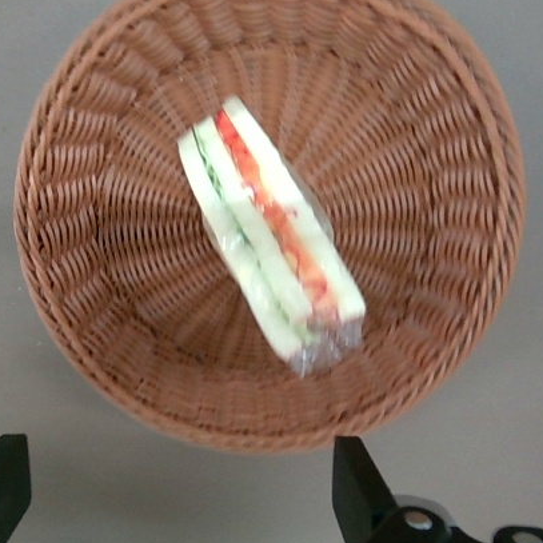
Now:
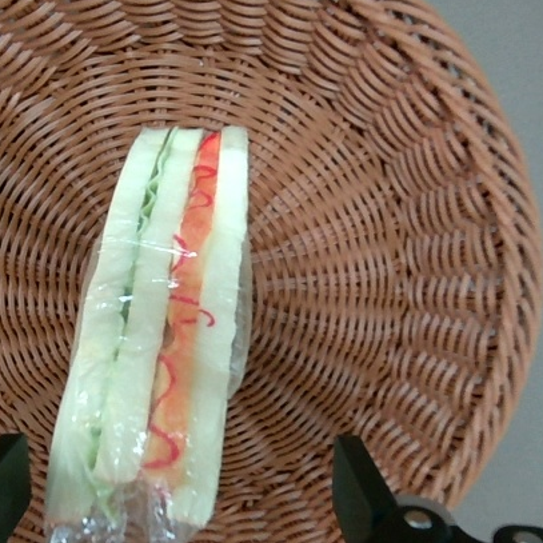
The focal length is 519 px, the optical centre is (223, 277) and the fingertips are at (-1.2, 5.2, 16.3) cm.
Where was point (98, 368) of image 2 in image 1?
[255, 275]
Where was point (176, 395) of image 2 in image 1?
[304, 260]
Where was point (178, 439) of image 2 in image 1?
[320, 279]
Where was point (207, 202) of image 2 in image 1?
[245, 153]
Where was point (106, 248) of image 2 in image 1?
[210, 217]
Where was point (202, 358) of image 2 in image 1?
[305, 235]
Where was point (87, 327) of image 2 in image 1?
[234, 262]
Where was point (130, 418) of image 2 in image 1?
[289, 285]
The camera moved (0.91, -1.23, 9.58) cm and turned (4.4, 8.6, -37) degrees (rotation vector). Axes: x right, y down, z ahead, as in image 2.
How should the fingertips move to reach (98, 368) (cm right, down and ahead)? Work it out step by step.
In image 1: (255, 275)
Lens distortion: small
Corrected for the turn = (255, 275) rotated by (-4.4, -8.6, 37) degrees = (164, 308)
Parallax in x = 164 - 98 = 66 px
Pixels from centre = 164 - 223 = -59 px
Depth = (focal length * move right - pixels from centre * move ahead) / parallax = (519 * 0.91 - (-59) * 9.58) / 66 = (472.29 - (-565.22)) / 66 = 1037.51 / 66 = 15.7 cm
Right of the camera = (x - centre x) * depth / focal length = (98 - 223) * 15.7 / 519 = -3.8 cm
Down from the camera = (y - centre y) * depth / focal length = (368 - 277) * 15.7 / 519 = 2.8 cm
From the fingertips = (right, down, depth) - fingertips = (-3.8, 2.8, 15.7) - (-1.2, 5.2, 16.3) = (-2.6, -2.4, -0.6) cm
Between the fingers? no
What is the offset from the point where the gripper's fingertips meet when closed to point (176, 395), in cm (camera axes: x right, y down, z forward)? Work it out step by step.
In image 1: (304, 260)
Lens distortion: small
Corrected for the turn = (304, 260) rotated by (-4.4, -8.6, 37) degrees = (212, 325)
Parallax in y = 325 - 395 = -70 px
Pixels from centre = 325 - 277 = 48 px
Depth = (focal length * move down - pixels from centre * move ahead) / parallax = (519 * (-1.23) - 48 * 9.58) / (-70) = (-638.37 - 459.84) / (-70) = -1098.21 / (-70) = 15.7 cm
Right of the camera = (x - centre x) * depth / focal length = (176 - 223) * 15.7 / 519 = -1.4 cm
Down from the camera = (y - centre y) * depth / focal length = (395 - 277) * 15.7 / 519 = 3.6 cm
From the fingertips = (right, down, depth) - fingertips = (-1.4, 3.6, 15.7) - (-1.2, 5.2, 16.3) = (-0.2, -1.6, -0.6) cm
Between the fingers? maybe
